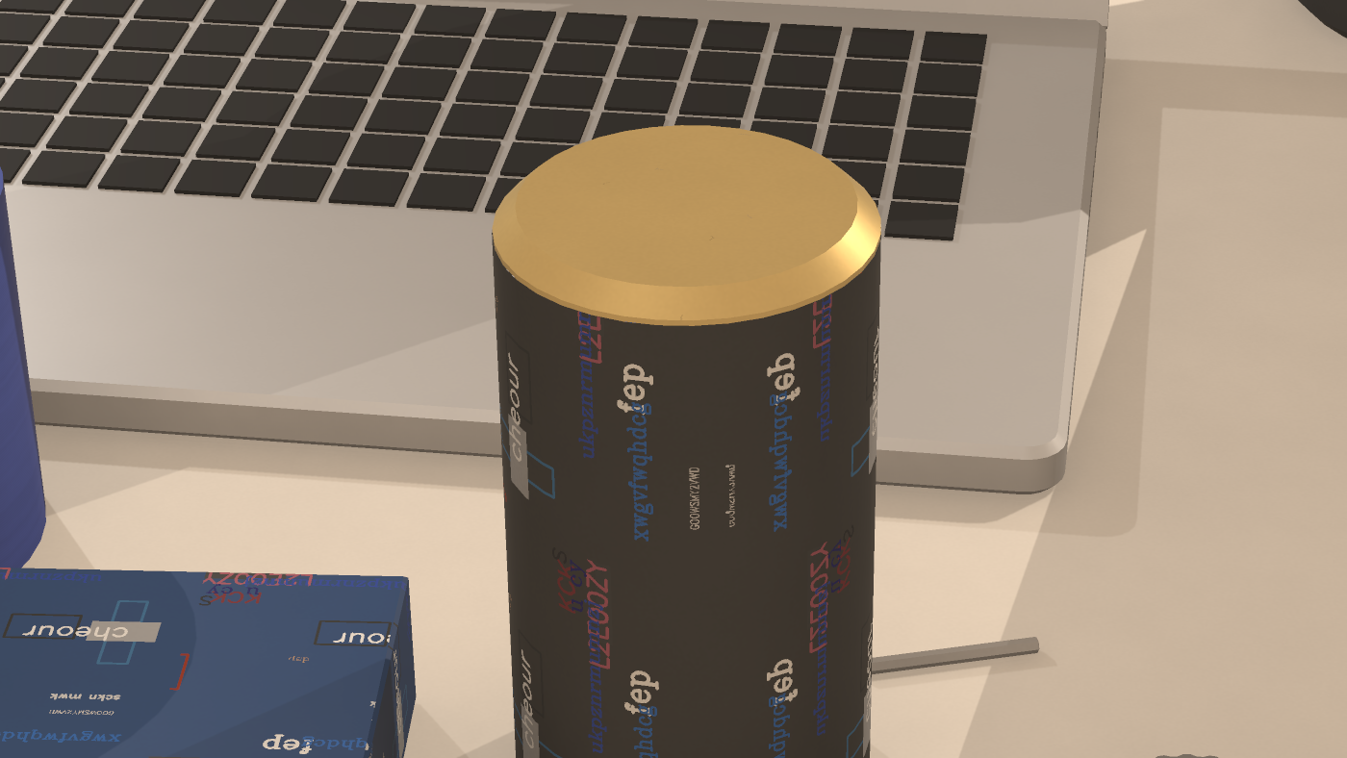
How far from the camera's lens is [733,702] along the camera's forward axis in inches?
23.13

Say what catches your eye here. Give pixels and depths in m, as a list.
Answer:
- laptop (390, 146): 0.832 m

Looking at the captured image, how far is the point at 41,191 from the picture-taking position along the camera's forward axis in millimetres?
816

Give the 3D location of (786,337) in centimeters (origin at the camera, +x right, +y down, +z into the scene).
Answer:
(1.8, -0.7, 55.4)

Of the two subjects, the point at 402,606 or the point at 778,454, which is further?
the point at 402,606

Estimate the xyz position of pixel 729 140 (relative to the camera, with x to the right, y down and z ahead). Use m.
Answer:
(0.010, -0.042, 0.593)

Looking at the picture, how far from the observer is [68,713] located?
606 mm

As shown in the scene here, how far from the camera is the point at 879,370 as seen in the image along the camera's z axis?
0.739 meters

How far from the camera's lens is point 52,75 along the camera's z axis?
869 millimetres

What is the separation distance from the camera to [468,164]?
82.3 cm

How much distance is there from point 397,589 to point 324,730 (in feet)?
0.148

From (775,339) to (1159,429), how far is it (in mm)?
208

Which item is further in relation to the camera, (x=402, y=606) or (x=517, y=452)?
(x=402, y=606)

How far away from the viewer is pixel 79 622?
24.82 inches

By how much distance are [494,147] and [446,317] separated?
8.2 cm

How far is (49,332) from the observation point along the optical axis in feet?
2.487

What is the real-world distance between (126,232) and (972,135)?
20.7 cm

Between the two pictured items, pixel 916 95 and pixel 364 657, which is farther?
pixel 916 95
